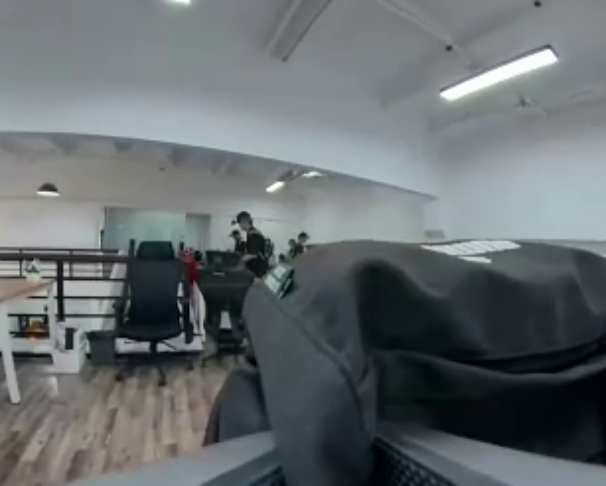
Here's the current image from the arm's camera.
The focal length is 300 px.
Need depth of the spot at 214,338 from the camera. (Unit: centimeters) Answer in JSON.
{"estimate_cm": 264.7}
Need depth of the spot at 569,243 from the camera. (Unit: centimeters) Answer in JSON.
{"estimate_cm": 275.4}
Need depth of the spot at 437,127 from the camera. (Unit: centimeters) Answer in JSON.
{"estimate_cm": 431.0}
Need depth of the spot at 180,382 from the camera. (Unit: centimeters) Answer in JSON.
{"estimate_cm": 236.9}
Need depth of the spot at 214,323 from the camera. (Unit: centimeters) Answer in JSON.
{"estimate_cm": 261.0}
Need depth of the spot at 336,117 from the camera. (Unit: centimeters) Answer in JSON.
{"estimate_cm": 382.6}
